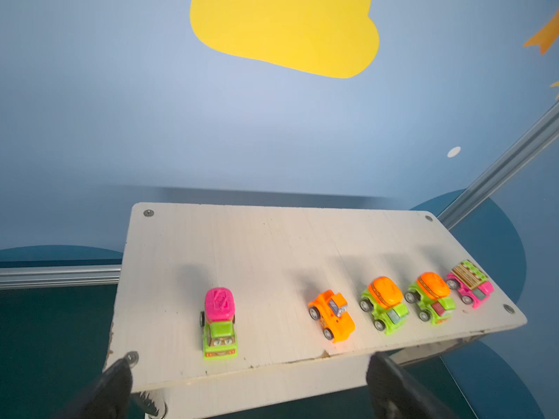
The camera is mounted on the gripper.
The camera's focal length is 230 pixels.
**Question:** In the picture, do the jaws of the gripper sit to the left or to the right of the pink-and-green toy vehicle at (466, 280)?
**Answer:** left

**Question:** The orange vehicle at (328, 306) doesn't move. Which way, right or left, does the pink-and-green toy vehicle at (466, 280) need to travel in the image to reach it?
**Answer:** left

